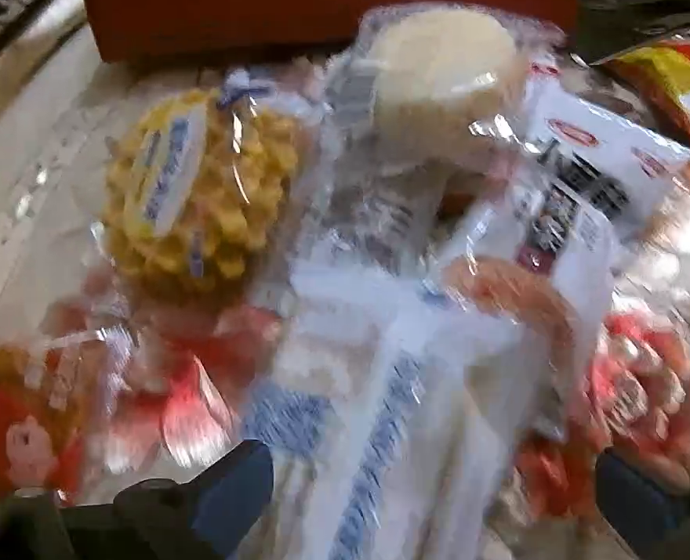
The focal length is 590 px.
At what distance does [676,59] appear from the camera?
0.258 metres

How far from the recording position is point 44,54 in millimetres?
331

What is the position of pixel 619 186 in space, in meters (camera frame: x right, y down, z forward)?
(0.104, -0.038, 0.205)

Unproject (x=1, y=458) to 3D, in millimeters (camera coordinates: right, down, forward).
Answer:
(-133, 63, 188)

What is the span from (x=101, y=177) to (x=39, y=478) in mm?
142

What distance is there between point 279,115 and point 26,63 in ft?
0.754

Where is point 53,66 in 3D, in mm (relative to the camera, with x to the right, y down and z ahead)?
(-189, -137, 325)

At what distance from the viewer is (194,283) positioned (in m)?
0.218

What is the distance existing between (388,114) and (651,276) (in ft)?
0.409

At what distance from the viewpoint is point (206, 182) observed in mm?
208

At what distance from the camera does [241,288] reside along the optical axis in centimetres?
22.2

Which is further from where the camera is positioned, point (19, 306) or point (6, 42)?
point (6, 42)

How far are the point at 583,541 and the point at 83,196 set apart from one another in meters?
0.256

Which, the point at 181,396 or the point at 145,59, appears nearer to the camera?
the point at 181,396

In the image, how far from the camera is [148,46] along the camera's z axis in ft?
0.938

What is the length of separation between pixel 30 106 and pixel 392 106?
24.1cm

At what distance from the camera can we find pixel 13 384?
0.193 metres

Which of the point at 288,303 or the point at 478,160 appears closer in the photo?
the point at 478,160

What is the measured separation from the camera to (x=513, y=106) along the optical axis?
19.2 centimetres

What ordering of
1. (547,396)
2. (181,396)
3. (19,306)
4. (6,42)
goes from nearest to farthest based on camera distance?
(547,396), (181,396), (19,306), (6,42)

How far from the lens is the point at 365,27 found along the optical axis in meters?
0.214

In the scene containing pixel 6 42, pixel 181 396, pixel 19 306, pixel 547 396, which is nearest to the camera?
pixel 547 396

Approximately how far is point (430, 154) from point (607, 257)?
0.080m
